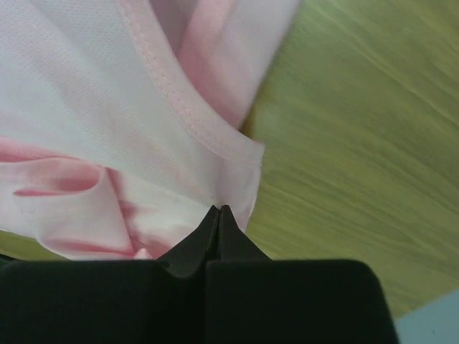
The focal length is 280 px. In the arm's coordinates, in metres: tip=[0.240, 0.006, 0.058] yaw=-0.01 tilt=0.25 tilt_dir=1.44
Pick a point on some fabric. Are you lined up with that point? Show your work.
Fabric: pixel (118, 157)
Where the gripper would land: (219, 191)
Gap right in the picture ≈ -0.054 m
Gap up in the picture ≈ 0.021 m
Picture right, in the arm's axes = (cos(yaw), sin(yaw)) = (cos(-0.01), sin(-0.01)) = (1.000, -0.010)
Picture up, in the arm's axes = (-sin(yaw), cos(yaw)) = (0.010, 1.000)
Move = gap right × picture right + gap up × picture up = -0.054 × (1.000, -0.010) + 0.021 × (0.010, 1.000) = (-0.054, 0.022) m
New position = tip + move = (0.240, 0.006) + (-0.054, 0.022) = (0.186, 0.028) m
Length of the move = √((-0.054)² + 0.022²) = 0.058 m
Lined up (within 0.02 m)? 0.058 ≥ 0.02, so no
